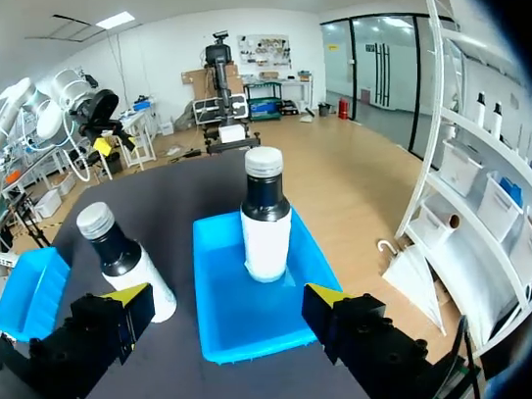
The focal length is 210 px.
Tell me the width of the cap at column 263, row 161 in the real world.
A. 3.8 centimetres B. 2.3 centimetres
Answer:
A. 3.8 centimetres
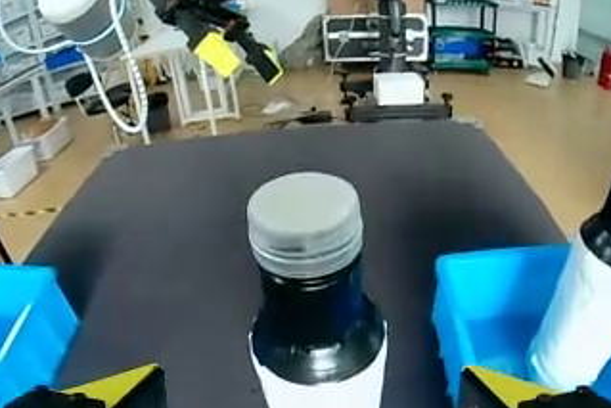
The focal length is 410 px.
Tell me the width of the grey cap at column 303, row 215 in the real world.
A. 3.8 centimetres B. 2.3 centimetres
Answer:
A. 3.8 centimetres
